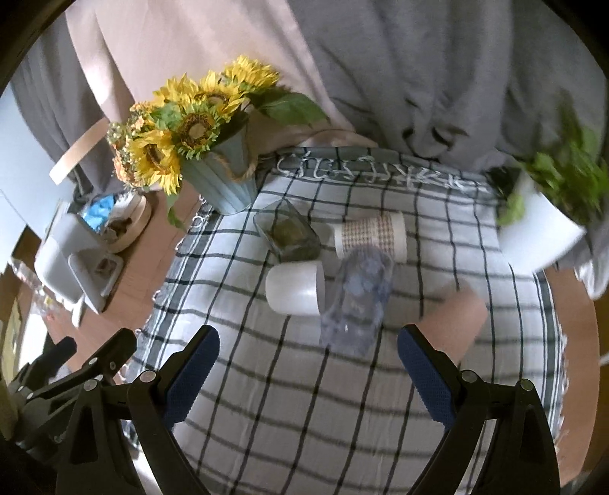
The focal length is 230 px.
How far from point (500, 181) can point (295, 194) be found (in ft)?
1.36

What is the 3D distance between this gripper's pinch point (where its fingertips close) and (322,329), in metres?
0.12

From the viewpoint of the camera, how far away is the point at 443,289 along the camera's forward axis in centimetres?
29.1

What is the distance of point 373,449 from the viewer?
198mm

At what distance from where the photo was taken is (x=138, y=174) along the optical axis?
0.24 metres

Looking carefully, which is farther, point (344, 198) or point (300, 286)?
point (344, 198)

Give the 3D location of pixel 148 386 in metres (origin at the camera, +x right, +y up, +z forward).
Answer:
(-0.056, -0.044, 0.060)

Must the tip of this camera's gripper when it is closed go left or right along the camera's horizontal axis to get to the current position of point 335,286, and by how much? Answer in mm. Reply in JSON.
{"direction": "right", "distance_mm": 31}

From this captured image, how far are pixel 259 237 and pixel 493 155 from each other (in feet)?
1.60

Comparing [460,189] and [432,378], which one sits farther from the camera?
[460,189]

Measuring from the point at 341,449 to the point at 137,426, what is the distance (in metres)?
0.25

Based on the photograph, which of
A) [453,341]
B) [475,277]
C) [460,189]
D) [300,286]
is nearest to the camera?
[453,341]

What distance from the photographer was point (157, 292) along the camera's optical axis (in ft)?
1.20

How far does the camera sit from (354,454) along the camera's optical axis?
0.20m

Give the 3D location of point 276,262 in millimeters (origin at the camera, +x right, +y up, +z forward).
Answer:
(-47, -2, 355)

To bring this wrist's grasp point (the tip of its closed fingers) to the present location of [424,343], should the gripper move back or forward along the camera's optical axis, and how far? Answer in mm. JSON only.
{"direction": "back", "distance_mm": 41}

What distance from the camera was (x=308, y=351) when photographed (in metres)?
0.28

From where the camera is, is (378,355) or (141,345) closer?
(378,355)

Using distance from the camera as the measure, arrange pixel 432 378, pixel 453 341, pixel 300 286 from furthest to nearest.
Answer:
1. pixel 300 286
2. pixel 453 341
3. pixel 432 378

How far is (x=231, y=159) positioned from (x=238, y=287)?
197mm

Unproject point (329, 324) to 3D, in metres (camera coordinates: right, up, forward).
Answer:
(0.023, -0.065, 0.237)

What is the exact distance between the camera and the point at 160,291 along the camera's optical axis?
36.1 centimetres

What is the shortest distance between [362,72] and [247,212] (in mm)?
321

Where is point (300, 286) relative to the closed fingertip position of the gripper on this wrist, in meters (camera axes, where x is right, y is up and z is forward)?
(-0.008, 0.008, 0.131)

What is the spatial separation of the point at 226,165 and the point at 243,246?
13.8cm

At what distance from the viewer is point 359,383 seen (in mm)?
247

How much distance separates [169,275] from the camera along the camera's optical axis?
37.6 cm
